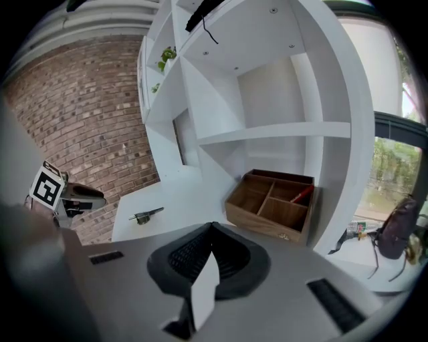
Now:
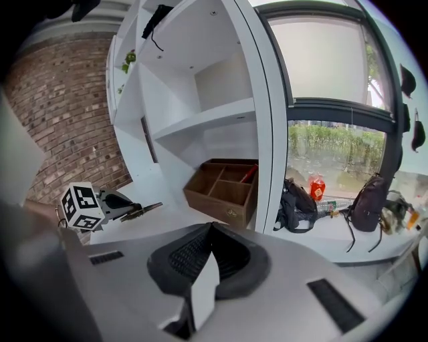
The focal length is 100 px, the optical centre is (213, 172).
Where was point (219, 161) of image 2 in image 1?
[263, 173]
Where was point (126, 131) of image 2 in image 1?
[158, 131]
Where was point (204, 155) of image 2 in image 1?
[245, 164]
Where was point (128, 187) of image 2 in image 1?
[155, 187]
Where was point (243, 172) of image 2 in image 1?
[294, 191]
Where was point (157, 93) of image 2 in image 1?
[203, 92]
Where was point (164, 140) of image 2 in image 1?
[210, 146]
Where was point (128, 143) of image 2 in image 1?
[159, 143]
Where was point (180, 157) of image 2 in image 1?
[222, 165]
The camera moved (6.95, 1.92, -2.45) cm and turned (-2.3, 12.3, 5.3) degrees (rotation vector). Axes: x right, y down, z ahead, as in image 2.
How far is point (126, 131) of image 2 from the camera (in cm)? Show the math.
Match in image 1: (158, 131)
Lens distortion: too large to triangulate
Depth ≈ 63.2 cm
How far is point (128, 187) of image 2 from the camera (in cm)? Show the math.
Match in image 1: (155, 187)
Lens distortion: too large to triangulate
Depth ≈ 62.8 cm
